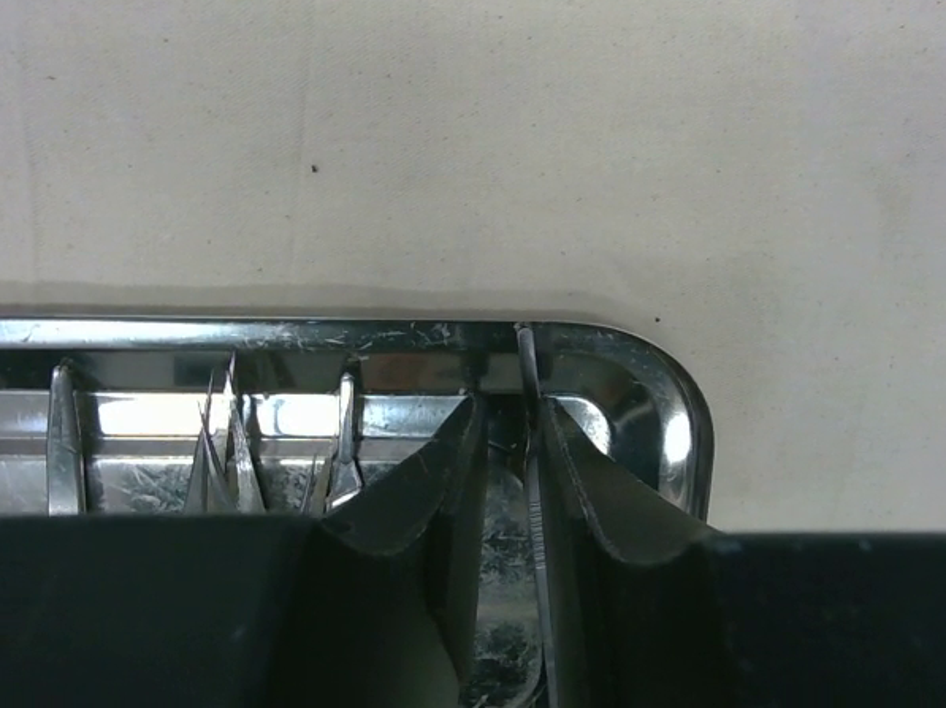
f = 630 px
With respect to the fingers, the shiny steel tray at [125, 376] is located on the left.
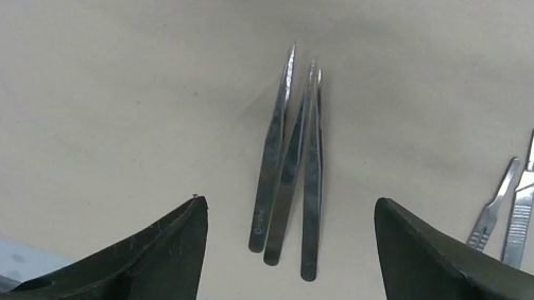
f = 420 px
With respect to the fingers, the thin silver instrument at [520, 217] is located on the right.
